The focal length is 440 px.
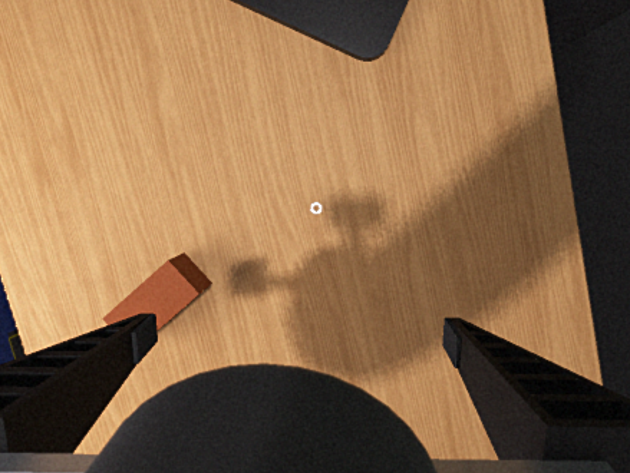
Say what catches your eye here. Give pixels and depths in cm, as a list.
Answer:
- block (162,291): 39.8 cm

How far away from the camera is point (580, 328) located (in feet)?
1.411

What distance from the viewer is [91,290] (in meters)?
0.446

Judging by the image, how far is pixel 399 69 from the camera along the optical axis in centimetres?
40.8

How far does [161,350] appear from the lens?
450 millimetres

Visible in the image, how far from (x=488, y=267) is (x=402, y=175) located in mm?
125

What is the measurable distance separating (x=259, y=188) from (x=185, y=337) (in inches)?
6.64

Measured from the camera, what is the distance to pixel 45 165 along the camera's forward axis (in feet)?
1.419

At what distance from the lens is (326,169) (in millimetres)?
422

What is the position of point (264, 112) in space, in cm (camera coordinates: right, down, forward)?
(-4.7, -11.8, 41.8)

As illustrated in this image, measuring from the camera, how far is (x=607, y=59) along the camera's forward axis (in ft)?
4.175

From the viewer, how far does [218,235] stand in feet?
1.423

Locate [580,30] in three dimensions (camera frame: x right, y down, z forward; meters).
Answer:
(0.360, -0.279, 0.582)
